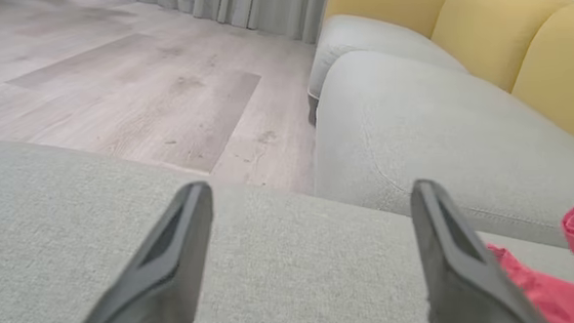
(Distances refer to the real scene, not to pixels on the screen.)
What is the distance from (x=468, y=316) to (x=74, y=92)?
173.9 centimetres

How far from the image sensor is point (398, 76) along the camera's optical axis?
3.963 ft

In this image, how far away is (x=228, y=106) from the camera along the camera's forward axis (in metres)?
1.868

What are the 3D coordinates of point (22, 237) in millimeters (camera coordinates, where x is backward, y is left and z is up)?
(-316, 164, -47)

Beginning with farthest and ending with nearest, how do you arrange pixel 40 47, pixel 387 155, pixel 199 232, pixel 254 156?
1. pixel 40 47
2. pixel 254 156
3. pixel 387 155
4. pixel 199 232

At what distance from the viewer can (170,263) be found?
8.1 cm

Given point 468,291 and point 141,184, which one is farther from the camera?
point 141,184

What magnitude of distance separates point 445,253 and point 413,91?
1.027 metres

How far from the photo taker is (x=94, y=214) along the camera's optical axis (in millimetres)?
355

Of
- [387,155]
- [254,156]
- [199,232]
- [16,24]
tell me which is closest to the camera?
[199,232]

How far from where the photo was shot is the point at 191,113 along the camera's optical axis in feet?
5.605

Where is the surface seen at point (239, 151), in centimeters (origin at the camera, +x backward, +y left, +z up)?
(-149.6, 14.1, 3.2)

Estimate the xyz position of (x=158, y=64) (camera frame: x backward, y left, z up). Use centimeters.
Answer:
(-219.4, 55.8, 42.5)

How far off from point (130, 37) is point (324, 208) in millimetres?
2365

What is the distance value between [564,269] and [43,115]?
4.505 feet

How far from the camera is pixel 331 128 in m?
1.088

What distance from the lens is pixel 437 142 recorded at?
76.7 centimetres

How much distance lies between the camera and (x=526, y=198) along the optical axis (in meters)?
0.665

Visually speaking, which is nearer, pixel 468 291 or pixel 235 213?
pixel 468 291

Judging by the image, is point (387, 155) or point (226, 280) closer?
point (226, 280)

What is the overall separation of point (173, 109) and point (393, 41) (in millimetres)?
877

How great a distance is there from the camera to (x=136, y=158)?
4.260 ft
